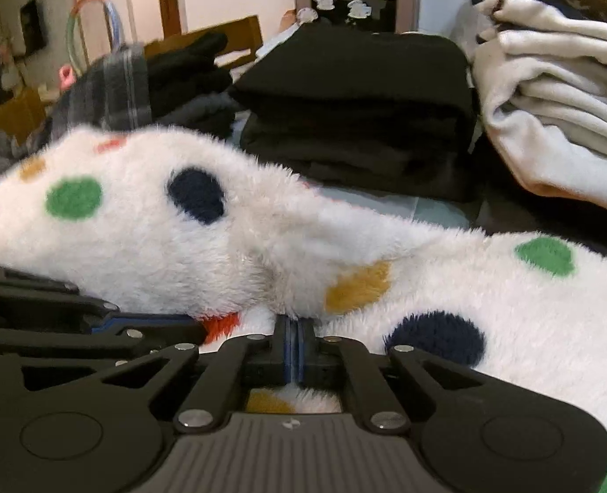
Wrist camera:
(1) Measure how far the surface at [232, 346] and the surface at [286, 53] are from each other. Roughly is fine. Reply in plain English.
Solution: My estimate is 0.31 metres.
(2) Find the depth of the surface at [403, 50]. Roughly is fine. Reply in plain English.
Solution: Close to 0.27 metres.
(3) Quick one: depth of the surface at [363, 189]? Roughly is fine. Reply in plain English.
Solution: It's about 0.31 metres away.
(4) The surface at [549, 150] vs the surface at [286, 53]: is the first one farther from the camera? True or false?
Solution: False
(5) Depth to the surface at [320, 464], please. Roughly is fine. Reply in plain English.
Solution: 0.04 metres.
(6) If I drew a straight line from the surface at [320, 464] to the surface at [549, 150], how long would it be? Roughly is fine. Reply in plain English.
Solution: ~0.26 metres
(7) Distance from camera to the surface at [232, 346]: does it exceed 0.2 metres? True or false?
Solution: False
